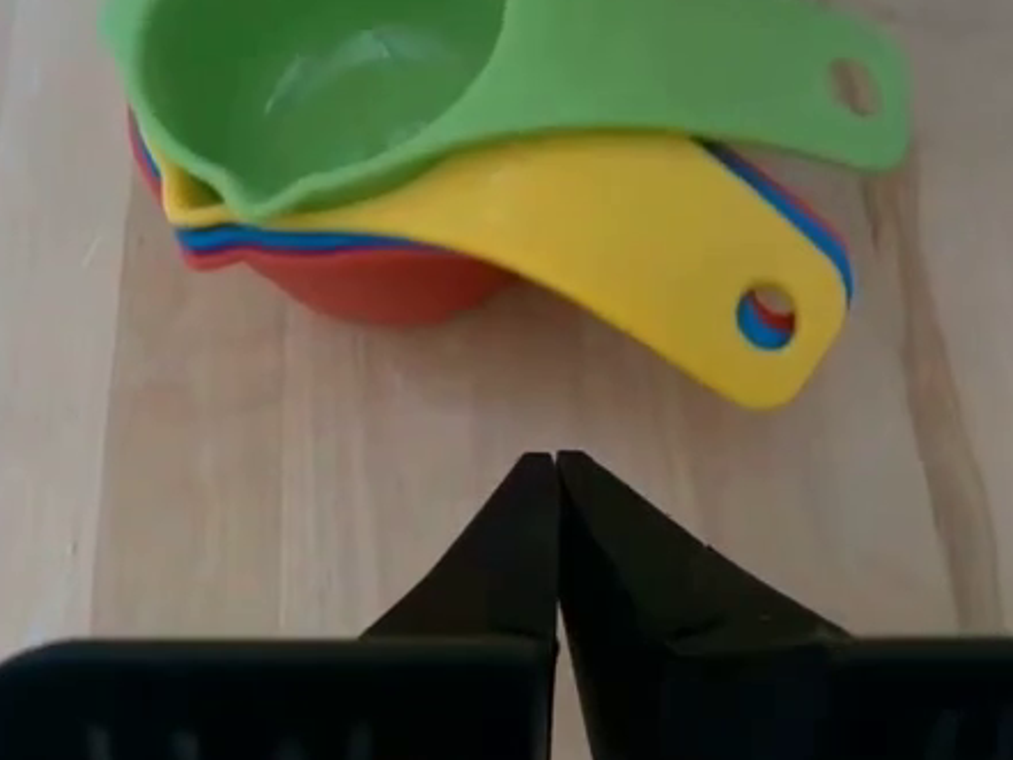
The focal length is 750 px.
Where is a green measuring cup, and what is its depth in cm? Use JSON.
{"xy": [327, 63], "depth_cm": 15.4}
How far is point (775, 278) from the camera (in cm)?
11.8
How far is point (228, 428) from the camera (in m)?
0.179
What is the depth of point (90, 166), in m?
0.211
